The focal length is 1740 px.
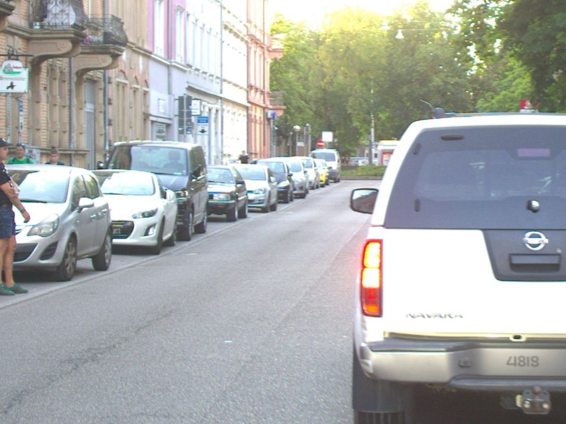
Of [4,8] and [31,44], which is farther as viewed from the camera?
[31,44]

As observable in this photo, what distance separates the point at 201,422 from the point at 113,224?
1414 cm

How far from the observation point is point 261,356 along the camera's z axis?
1337cm

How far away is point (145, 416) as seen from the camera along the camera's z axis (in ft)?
34.1

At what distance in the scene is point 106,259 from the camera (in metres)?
26.6

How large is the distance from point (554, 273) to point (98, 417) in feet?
10.8

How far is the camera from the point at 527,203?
31.9ft

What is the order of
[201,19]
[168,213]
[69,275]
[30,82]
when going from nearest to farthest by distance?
[69,275] → [168,213] → [30,82] → [201,19]

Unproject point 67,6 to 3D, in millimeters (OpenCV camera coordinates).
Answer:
(-5163, -4891, 41792)

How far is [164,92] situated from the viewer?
6096cm

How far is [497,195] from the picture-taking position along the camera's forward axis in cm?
920

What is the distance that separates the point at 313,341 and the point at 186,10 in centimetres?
5209

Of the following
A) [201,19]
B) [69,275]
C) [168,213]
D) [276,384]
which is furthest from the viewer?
[201,19]

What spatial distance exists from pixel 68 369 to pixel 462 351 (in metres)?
4.85

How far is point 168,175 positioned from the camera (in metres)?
30.7

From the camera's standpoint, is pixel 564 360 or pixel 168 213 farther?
pixel 168 213

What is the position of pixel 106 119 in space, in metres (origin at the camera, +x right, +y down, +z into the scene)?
(-5.21, -2.71, 51.43)

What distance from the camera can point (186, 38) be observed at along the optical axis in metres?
65.8

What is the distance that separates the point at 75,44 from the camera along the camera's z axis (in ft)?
137

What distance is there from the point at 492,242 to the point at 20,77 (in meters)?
30.7

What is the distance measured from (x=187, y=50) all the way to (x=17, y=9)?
31.5 m

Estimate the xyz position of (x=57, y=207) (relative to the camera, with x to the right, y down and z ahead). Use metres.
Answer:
(-2.87, -0.06, 22.19)
